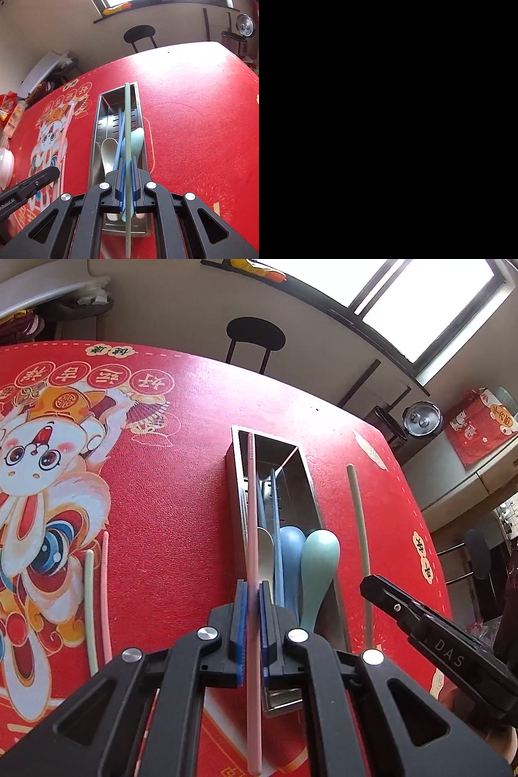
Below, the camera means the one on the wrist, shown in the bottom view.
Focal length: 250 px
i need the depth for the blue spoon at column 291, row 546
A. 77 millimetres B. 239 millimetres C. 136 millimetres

B

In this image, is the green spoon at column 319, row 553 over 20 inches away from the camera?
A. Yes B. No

B

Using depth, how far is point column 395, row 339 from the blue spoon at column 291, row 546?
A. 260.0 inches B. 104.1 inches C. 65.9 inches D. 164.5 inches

C

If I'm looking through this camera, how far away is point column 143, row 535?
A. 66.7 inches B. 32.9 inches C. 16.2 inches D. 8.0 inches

D

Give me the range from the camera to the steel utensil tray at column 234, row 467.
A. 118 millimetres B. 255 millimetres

B

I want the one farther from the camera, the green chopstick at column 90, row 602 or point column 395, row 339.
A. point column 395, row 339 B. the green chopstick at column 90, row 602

A

